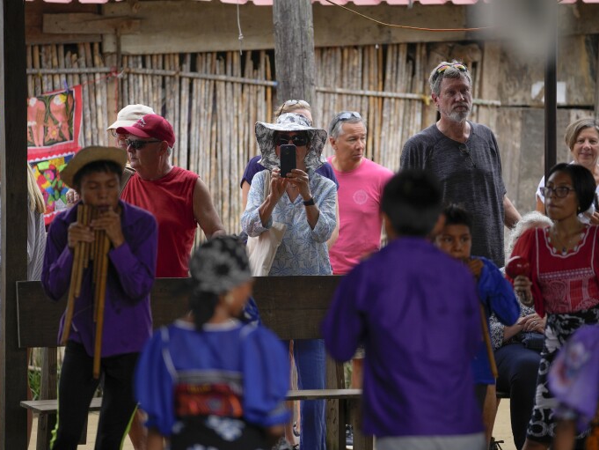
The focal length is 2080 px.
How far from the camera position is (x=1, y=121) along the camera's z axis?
1164 centimetres

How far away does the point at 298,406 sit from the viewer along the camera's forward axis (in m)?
15.2

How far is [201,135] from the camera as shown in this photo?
19.1 metres

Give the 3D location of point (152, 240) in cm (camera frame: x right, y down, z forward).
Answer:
(-69, 7, 977)

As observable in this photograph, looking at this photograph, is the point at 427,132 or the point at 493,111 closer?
the point at 427,132

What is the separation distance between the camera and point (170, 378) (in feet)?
24.7

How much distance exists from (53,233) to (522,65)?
36.6 ft

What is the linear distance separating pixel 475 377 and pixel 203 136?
8.94 metres

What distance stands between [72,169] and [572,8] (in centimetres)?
1146

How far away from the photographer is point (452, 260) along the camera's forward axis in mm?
7905

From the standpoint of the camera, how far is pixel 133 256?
945 cm

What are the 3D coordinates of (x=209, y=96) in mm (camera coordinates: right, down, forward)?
(-826, -1182, 19121)

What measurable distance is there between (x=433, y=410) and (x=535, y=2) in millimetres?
5117

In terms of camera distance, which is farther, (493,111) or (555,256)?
(493,111)

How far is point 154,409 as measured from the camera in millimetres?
7576

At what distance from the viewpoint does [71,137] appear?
18.6 m

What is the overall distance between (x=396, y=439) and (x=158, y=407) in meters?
0.88

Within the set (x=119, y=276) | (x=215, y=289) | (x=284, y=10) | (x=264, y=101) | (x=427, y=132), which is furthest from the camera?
(x=264, y=101)

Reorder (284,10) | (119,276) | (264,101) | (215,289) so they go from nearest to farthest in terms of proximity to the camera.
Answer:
(215,289)
(119,276)
(284,10)
(264,101)

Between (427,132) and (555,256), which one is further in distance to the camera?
(427,132)

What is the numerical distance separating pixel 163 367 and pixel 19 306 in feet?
13.8

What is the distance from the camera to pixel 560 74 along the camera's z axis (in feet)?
67.9

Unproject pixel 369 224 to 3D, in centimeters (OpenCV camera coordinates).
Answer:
(49, -1, 1452)
